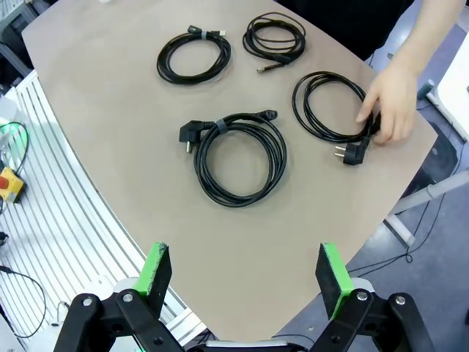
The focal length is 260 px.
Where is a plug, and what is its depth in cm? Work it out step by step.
Pixel: (189, 132)
Edges: (185, 124), (200, 137)
Span in pixels = √((200 - 185)² + (137 - 124)²) = 20 px
Real span ≈ 3.4 cm
Distance = focal length × real span / span in pixels = 260 × 3.4 / 20 = 44.2 cm
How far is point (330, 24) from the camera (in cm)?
55.7
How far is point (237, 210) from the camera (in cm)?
42.7
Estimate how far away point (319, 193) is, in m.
0.431
